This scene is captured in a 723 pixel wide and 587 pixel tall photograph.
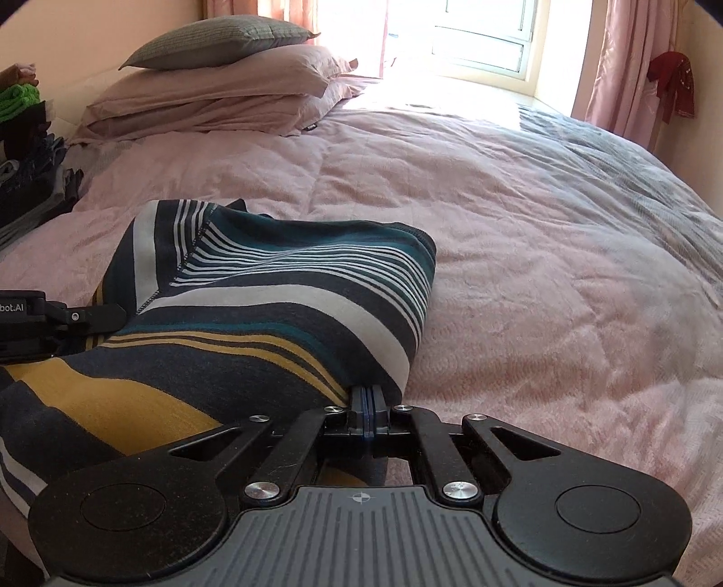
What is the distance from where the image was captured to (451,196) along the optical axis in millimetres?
397

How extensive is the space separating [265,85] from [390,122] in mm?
292

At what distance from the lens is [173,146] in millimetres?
538

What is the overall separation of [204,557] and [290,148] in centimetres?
57.9

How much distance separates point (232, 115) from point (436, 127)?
458mm

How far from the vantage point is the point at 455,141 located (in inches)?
22.68

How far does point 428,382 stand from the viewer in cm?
19.2

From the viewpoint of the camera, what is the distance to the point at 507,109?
2.946 feet

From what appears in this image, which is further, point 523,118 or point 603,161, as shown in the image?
point 523,118

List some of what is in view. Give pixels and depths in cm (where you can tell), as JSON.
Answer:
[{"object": "striped garment", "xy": [281, 315]}, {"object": "stacked pillows", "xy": [216, 90], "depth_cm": 61.5}, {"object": "bed", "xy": [542, 271], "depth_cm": 28.2}]

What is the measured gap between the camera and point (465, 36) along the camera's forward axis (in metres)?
1.740

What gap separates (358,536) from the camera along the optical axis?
46 millimetres

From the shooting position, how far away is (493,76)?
1908 mm

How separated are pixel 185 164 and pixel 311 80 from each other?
1.069 feet

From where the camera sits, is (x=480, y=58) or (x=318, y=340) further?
(x=480, y=58)

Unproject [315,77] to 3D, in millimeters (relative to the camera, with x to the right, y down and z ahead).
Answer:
(-97, -494, 581)

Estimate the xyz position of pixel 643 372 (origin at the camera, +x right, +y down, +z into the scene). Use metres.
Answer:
(0.228, 0.048, 0.200)

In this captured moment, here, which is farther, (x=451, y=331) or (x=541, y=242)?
(x=541, y=242)
